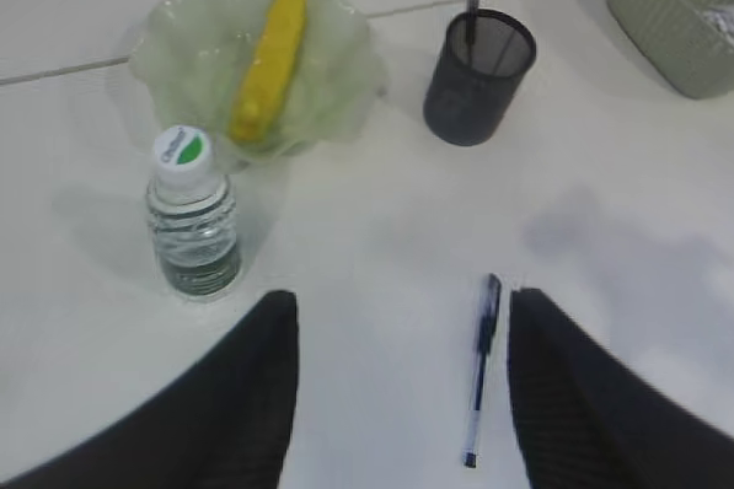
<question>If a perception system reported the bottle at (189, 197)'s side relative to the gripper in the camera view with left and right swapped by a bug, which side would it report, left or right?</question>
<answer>Right</answer>
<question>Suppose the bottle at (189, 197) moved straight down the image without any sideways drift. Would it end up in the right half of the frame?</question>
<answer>No</answer>
